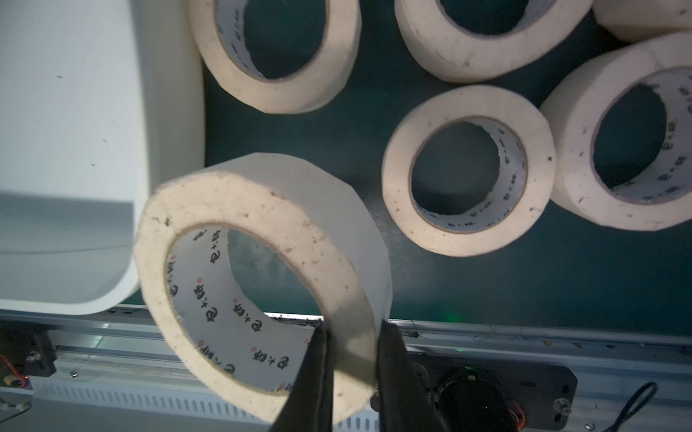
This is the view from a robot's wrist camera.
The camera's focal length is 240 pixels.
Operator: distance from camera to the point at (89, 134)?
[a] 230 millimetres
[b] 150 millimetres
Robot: a
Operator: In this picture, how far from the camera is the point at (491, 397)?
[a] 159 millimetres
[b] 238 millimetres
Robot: b
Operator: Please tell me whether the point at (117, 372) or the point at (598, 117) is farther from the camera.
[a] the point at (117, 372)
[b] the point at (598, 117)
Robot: a
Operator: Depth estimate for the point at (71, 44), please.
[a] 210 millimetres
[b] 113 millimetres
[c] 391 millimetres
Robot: a
